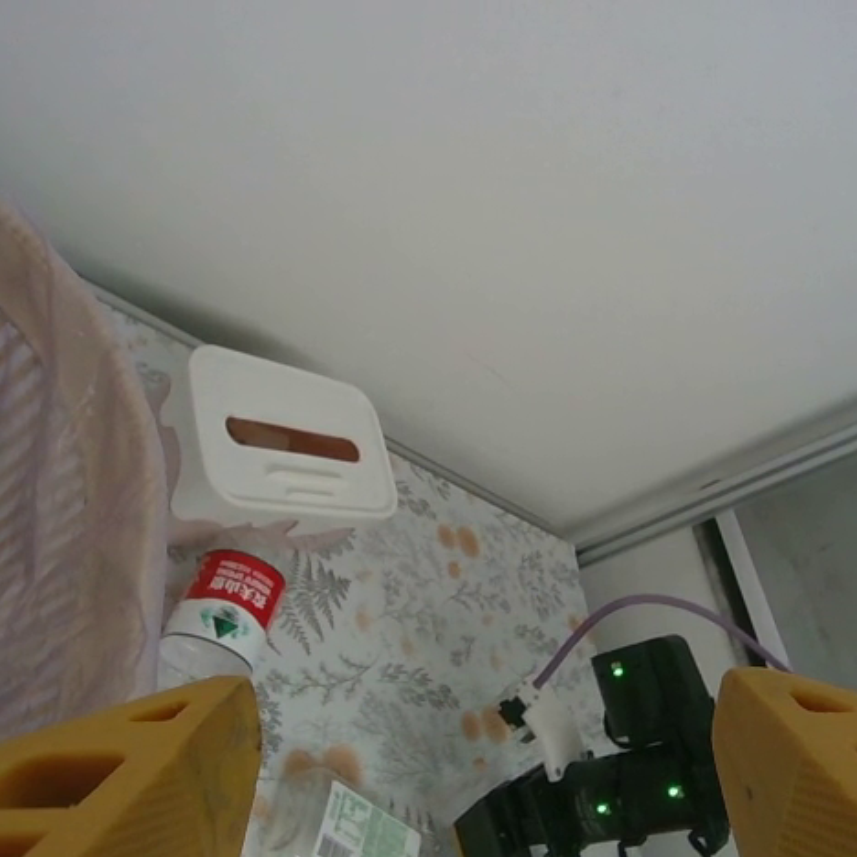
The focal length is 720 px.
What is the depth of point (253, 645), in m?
0.458
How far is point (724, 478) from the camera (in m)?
1.008
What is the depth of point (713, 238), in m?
0.672
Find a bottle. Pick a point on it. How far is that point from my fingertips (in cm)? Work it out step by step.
Where the fingertips would meet: at (486, 708), depth ≈ 9.3 cm
Bottle: at (216, 630), depth ≈ 44.5 cm
Ahead = object depth - fingertip depth = 44.5 - 9.3 = 35.2 cm
Right of the fingertips ≈ -16.0 cm
Down from the fingertips ≈ 8.3 cm
Total distance = sqrt(ahead^2 + right^2 + down^2) = sqrt(35.2^2 + (-16.0)^2 + 8.3^2) = 39.5 cm
